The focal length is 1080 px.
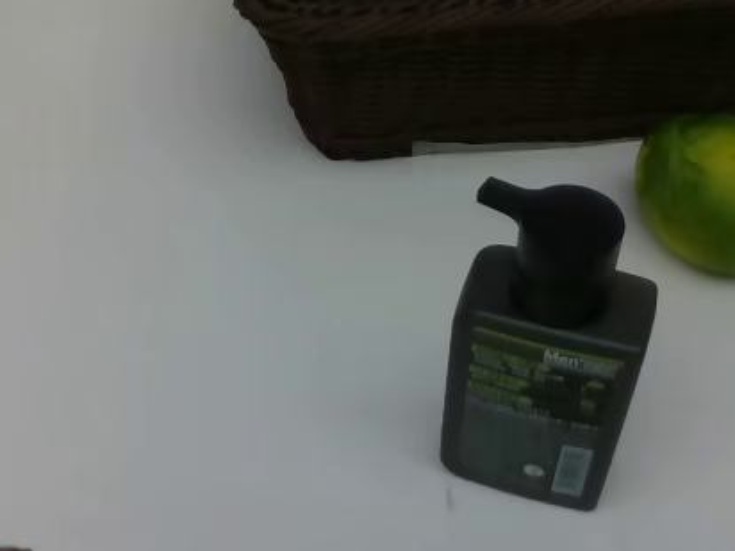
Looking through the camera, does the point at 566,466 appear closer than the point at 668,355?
Yes

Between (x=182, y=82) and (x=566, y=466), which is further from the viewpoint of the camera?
(x=182, y=82)

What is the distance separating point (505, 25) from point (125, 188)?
0.196 m

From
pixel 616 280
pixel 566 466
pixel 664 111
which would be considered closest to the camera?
pixel 616 280

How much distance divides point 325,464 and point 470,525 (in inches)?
2.41

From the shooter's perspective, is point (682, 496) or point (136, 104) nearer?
point (682, 496)

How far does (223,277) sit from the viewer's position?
489mm

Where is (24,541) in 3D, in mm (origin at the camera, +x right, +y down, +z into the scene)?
(-127, 98, 399)

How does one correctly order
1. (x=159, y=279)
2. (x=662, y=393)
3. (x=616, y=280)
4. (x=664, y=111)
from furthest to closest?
1. (x=664, y=111)
2. (x=159, y=279)
3. (x=662, y=393)
4. (x=616, y=280)

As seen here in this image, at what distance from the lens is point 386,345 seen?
1.523ft

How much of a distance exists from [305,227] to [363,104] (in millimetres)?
63

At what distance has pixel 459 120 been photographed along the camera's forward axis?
525mm

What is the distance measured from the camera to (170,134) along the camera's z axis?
553 mm

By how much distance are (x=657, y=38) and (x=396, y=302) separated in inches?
6.57

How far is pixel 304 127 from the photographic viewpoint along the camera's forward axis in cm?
53.6

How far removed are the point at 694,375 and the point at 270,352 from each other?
17.9 cm

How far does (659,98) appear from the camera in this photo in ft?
1.744

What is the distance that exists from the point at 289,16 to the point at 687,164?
0.182 meters

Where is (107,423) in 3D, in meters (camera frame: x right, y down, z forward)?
(-0.105, 0.060, 0.435)

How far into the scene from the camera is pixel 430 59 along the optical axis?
0.485 metres

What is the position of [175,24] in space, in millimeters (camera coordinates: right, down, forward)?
(-107, -141, 613)

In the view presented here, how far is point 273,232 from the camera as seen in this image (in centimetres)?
50.8

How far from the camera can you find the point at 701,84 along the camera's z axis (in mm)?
528
